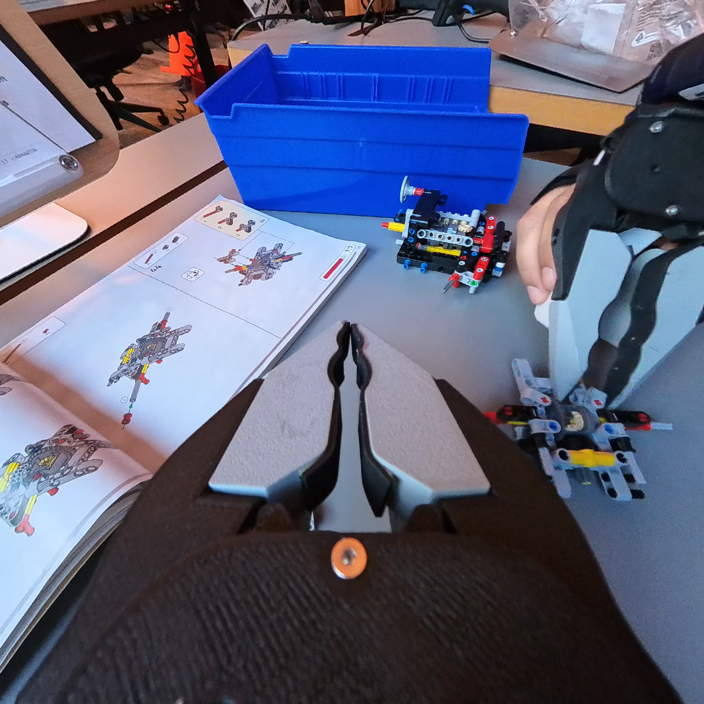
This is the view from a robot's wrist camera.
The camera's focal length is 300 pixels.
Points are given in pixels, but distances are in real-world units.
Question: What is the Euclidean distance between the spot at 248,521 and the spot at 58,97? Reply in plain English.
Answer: The spot at 58,97 lies at a distance from the spot at 248,521 of about 40.2 cm.

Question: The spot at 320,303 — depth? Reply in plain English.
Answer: Looking through the camera, the spot at 320,303 is about 25.3 cm away.

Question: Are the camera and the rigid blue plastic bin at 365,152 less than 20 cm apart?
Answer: No

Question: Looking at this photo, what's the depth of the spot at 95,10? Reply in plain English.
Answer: Measured from the camera, the spot at 95,10 is 105.6 cm away.

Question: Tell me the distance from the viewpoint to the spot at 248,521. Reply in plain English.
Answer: The distance between the camera and the spot at 248,521 comes out to 5.9 cm.

